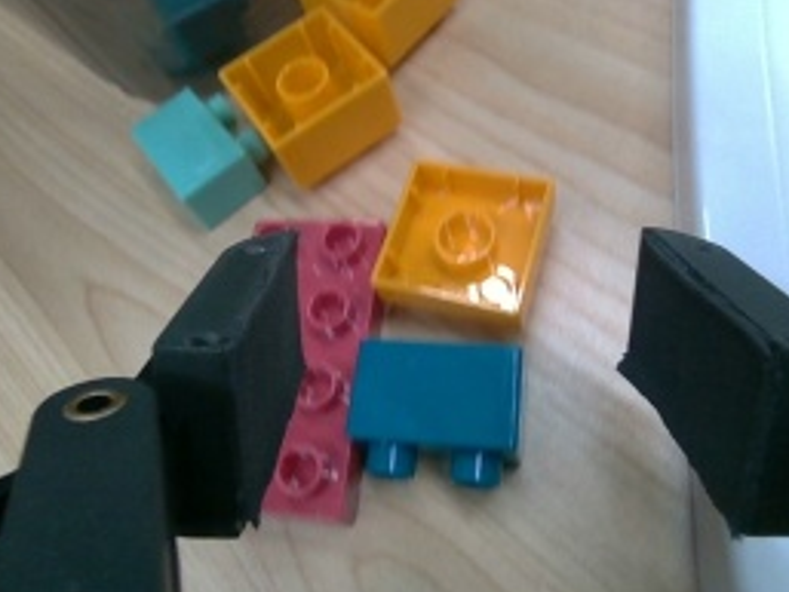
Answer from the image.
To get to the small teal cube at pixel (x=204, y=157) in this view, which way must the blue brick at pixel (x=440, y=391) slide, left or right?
Left
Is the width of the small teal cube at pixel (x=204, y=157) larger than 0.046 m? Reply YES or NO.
NO
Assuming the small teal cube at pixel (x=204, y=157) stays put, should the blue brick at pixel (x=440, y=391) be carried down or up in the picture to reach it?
Up
